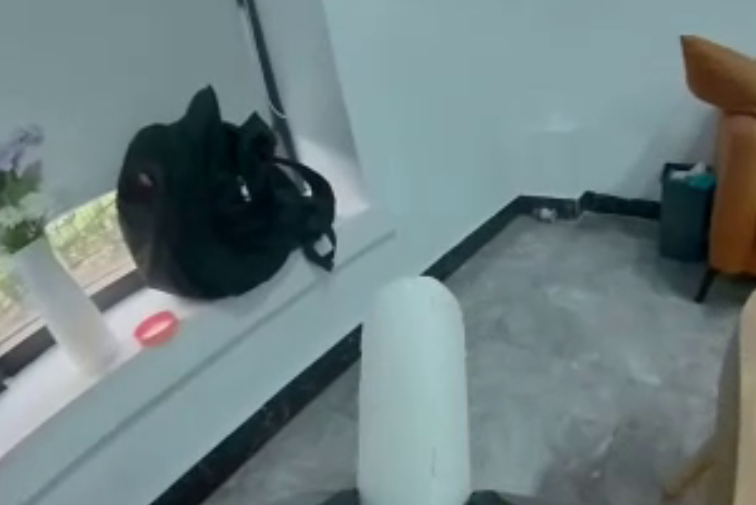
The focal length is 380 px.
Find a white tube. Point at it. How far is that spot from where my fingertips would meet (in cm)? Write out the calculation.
Where the fingertips would meet: at (396, 484), depth: about 10.7 cm
White tube: at (415, 375), depth: about 11.1 cm
Forward = object depth - fingertip depth = 11.1 - 10.7 = 0.4 cm
Right of the fingertips: about 0.6 cm
Down from the fingertips: about -3.2 cm
Total distance = sqrt(forward^2 + right^2 + down^2) = sqrt(0.4^2 + 0.6^2 + (-3.2)^2) = 3.3 cm
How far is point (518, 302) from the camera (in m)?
1.150
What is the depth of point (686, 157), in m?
1.266
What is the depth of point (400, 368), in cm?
11.2
